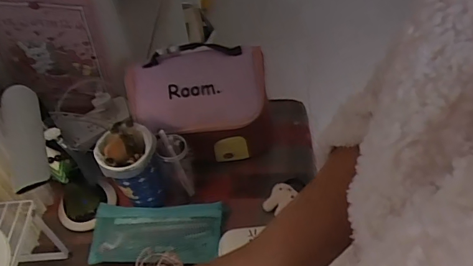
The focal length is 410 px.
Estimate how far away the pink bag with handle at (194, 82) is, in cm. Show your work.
Edges: (126, 92), (264, 81)
True span ≈ 23.4 cm
Span in pixels = √((264 − 126)² + (92 − 81)²) = 138 px
Depth = focal length × true span / span in pixels = 410 × 23.4 / 138 = 69.5 cm
